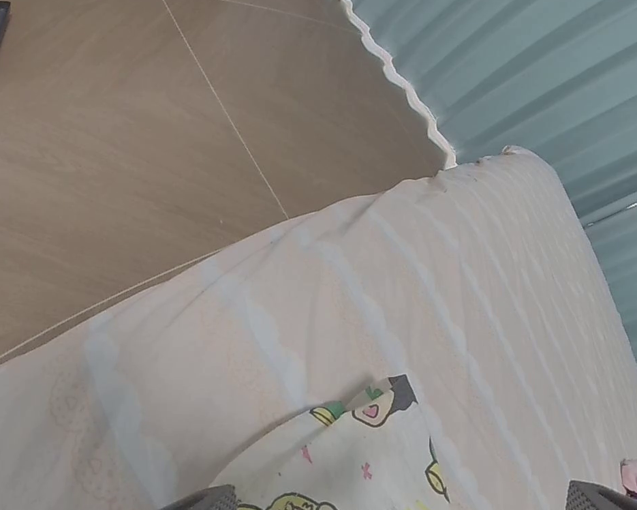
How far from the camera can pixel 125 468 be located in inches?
4.54

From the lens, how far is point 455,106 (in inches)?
57.96

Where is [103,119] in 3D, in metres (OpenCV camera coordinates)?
(-0.420, -0.267, 0.649)

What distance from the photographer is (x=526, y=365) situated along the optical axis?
33.2 cm

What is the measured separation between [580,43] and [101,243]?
5.308 feet

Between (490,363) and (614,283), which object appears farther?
(614,283)

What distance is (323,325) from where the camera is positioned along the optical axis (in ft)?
0.666

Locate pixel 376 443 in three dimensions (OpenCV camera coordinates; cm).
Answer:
(2.5, 8.8, 14.9)

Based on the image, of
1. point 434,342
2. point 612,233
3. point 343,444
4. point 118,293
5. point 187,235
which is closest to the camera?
point 343,444

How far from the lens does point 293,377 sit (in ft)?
0.571

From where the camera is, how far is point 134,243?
59.1 cm

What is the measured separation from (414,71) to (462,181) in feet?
4.361

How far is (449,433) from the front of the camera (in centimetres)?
21.8

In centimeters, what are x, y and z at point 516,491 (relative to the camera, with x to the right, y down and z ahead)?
(16.5, 20.3, 23.0)

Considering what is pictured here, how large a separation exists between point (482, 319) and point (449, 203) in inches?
5.90

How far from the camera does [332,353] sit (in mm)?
194

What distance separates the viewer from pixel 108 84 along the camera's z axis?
68.6 centimetres

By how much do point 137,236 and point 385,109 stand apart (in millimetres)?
1125

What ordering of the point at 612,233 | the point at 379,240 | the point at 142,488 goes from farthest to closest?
the point at 612,233 > the point at 379,240 > the point at 142,488

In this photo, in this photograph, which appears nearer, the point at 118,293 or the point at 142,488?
the point at 142,488

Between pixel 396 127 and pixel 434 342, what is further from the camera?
pixel 396 127

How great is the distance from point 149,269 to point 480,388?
537mm

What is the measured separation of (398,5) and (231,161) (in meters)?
1.292
